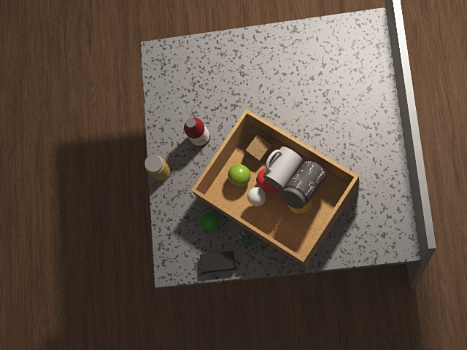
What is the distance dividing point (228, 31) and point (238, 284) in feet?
3.278

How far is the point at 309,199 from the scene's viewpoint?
2457 mm

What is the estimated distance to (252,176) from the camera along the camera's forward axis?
2.625 meters

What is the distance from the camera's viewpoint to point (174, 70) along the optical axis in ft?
9.039

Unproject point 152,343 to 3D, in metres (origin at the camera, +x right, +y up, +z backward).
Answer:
(-0.308, -0.642, -3.212)

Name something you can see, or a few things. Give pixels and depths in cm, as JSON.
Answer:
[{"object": "box", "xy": [217, 262], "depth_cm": 255.5}, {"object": "jar", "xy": [303, 184], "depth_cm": 243.9}]

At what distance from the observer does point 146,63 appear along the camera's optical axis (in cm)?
277.6

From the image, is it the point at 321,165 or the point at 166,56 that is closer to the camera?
the point at 321,165

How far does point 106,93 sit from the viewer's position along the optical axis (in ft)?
11.453

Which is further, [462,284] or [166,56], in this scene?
[462,284]

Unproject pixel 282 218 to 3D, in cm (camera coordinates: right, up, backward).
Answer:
(14.9, -13.3, -257.9)

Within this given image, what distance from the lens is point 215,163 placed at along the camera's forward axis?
2556mm

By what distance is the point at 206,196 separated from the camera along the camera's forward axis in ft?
8.237

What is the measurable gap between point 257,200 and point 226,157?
0.624 ft

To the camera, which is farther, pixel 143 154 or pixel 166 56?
pixel 143 154

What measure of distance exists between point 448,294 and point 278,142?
0.957 meters

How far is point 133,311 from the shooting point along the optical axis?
3253mm

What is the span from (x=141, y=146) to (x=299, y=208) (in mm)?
1123
